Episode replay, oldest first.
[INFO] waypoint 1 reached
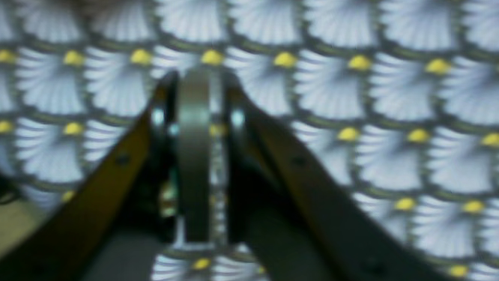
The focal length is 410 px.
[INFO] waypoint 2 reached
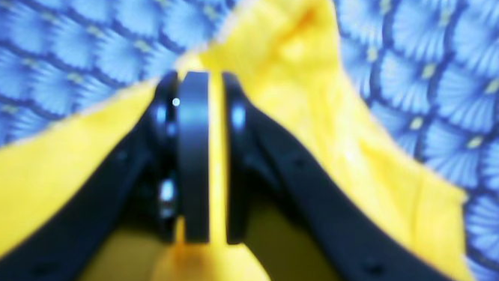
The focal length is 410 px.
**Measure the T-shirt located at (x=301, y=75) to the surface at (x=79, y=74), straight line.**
Around 12cm

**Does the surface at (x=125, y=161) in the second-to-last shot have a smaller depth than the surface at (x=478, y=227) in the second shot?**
Yes

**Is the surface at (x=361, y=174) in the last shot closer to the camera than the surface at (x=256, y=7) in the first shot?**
No

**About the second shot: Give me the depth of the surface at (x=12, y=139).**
Around 21cm

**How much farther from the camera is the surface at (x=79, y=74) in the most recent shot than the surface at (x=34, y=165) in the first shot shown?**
6cm

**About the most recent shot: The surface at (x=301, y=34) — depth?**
Around 21cm

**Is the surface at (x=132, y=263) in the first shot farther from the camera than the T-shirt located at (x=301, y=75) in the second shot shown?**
No

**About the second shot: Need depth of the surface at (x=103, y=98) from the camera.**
Around 21cm

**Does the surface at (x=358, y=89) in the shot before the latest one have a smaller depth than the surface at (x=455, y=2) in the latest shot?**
Yes

